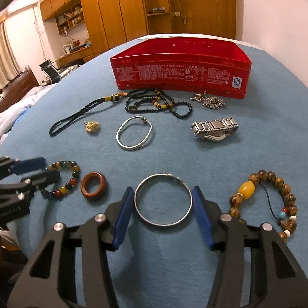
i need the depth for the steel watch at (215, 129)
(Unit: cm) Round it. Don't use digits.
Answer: fourteen centimetres
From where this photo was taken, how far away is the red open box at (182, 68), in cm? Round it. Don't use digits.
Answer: nineteen centimetres
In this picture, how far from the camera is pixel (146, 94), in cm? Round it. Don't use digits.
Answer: twenty-three centimetres
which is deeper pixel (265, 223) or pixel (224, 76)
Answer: pixel (224, 76)
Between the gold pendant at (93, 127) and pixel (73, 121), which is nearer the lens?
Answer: the gold pendant at (93, 127)
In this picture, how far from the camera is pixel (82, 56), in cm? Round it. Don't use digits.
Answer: two hundred eight centimetres
